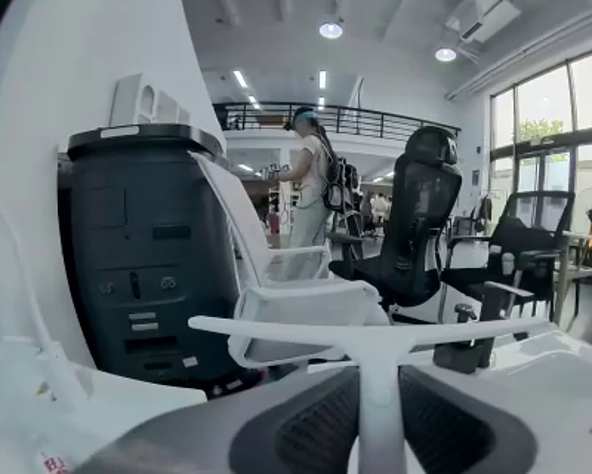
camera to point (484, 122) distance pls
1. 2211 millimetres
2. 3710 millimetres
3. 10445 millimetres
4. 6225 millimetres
2. 3710 millimetres
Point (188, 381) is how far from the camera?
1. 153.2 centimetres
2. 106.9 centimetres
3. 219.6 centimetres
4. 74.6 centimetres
4. 74.6 centimetres
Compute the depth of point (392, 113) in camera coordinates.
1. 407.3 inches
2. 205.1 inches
2. 205.1 inches
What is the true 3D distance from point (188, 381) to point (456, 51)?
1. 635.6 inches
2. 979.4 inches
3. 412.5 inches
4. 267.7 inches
4. 267.7 inches
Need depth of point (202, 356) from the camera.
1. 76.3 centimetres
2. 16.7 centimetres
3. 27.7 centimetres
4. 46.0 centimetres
1. 76.3 centimetres
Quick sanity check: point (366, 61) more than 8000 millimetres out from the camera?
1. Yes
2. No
2. No
